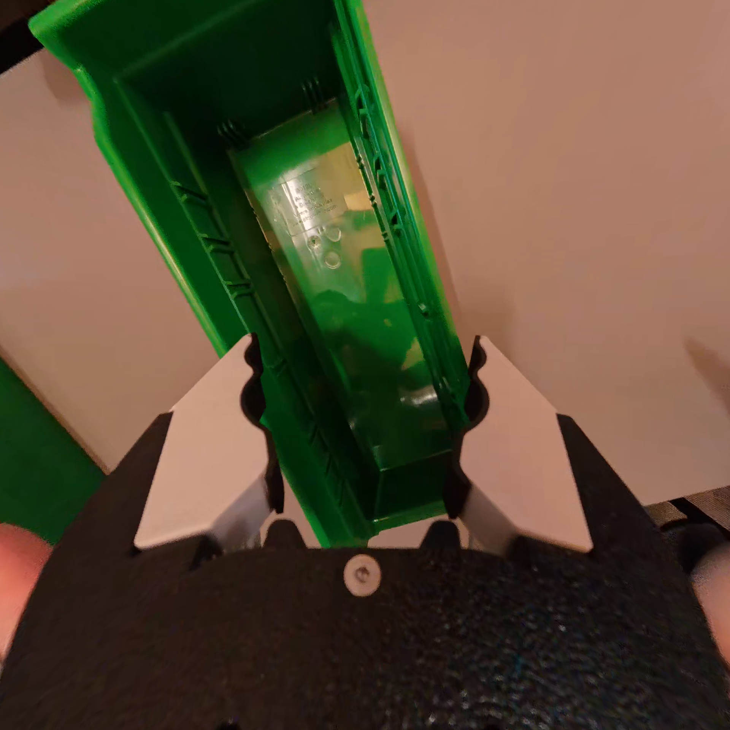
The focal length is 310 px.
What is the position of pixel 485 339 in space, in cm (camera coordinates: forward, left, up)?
(12.5, -4.9, 1.0)

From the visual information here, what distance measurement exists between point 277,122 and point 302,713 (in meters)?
0.247

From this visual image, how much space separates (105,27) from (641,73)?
0.323m

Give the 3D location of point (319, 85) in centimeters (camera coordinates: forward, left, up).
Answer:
(17.0, 2.5, 15.6)

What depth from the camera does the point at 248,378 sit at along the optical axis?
0.101 meters

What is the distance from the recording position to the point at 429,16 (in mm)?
215

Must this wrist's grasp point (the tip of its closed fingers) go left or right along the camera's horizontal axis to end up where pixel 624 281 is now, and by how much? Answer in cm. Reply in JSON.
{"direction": "right", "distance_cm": 22.3}

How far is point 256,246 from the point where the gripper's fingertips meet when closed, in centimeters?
10.1

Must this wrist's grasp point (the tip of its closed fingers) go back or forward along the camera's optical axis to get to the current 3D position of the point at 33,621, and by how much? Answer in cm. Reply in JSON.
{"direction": "back", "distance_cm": 10.5}

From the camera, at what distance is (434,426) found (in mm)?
250

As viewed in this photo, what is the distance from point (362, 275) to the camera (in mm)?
213

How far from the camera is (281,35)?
0.446 ft

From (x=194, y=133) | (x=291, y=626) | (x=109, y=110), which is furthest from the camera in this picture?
(x=194, y=133)

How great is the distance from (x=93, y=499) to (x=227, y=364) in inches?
2.07

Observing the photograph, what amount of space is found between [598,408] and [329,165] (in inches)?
12.68

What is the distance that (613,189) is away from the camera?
9.54 inches

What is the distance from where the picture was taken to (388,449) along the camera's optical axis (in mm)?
259

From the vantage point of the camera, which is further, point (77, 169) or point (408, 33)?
point (77, 169)

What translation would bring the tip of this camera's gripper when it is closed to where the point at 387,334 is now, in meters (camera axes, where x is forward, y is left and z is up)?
(0.073, -0.016, 0.008)

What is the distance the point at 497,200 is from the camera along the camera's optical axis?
24.9cm

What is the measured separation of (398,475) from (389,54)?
0.320 m

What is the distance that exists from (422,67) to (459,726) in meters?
0.323

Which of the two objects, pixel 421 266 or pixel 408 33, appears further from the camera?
pixel 408 33

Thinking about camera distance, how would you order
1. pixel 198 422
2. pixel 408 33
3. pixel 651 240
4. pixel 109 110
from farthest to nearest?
pixel 651 240 > pixel 408 33 > pixel 109 110 > pixel 198 422

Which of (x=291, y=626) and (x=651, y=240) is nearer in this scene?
(x=291, y=626)

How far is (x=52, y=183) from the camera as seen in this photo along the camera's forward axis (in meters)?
0.260

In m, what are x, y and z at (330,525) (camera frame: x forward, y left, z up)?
(0.185, 0.021, -0.097)
